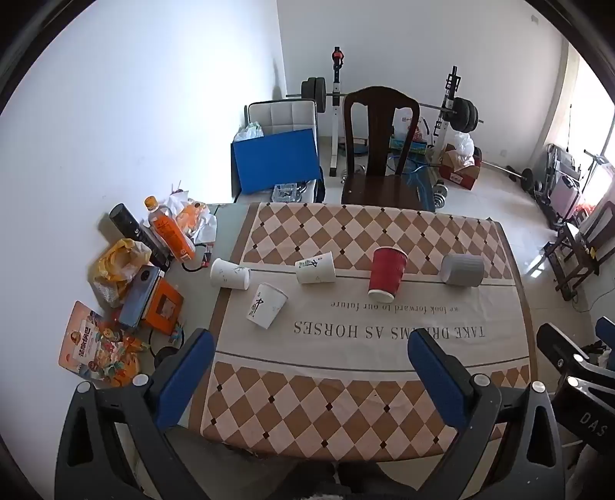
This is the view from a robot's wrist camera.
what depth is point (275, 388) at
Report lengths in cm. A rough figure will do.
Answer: It's 45 centimeters away.
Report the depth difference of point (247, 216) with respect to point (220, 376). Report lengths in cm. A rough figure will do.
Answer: Around 27 centimeters deeper.
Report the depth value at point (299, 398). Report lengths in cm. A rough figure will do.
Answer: Its depth is about 44 centimeters.
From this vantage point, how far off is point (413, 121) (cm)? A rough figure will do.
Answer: It's roughly 105 centimeters from the lens.
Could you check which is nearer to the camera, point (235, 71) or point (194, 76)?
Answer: Point (194, 76) is the nearer one.
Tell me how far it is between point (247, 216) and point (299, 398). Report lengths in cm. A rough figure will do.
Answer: Best guess: 56 centimeters.
